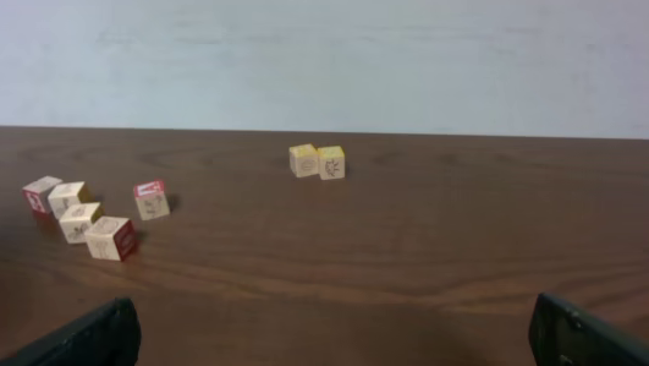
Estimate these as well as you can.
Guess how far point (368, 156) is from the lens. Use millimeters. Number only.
549
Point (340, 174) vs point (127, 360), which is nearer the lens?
point (127, 360)
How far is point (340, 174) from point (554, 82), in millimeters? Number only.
330
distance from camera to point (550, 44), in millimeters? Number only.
523
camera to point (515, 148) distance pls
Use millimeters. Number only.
557
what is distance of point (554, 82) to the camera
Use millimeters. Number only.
546
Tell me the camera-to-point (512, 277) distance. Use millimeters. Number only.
339
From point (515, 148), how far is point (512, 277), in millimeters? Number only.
275
